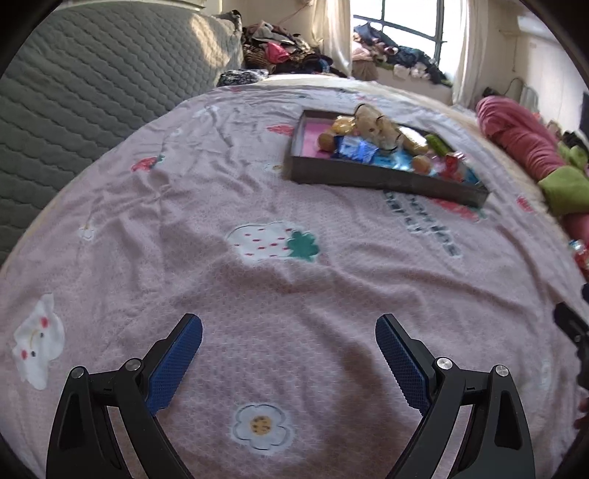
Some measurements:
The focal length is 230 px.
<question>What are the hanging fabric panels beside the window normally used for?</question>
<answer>Curtains are normally used to block light and give privacy at a window.</answer>
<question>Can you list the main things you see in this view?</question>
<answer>Bed, tray of small items, piled clothes, window, curtains, gripper fingers</answer>
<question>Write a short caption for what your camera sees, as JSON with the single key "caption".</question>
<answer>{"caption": "A tray of assorted small items on a bed with a patterned pinkish-purple cover, with heaps of clothes near a window behind it"}</answer>
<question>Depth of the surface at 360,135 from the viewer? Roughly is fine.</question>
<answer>13 inches</answer>
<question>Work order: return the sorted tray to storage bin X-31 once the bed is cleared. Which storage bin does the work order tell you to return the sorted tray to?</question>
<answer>The sorted tray should go to storage bin X-31.</answer>
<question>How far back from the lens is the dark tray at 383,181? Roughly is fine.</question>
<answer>10 inches</answer>
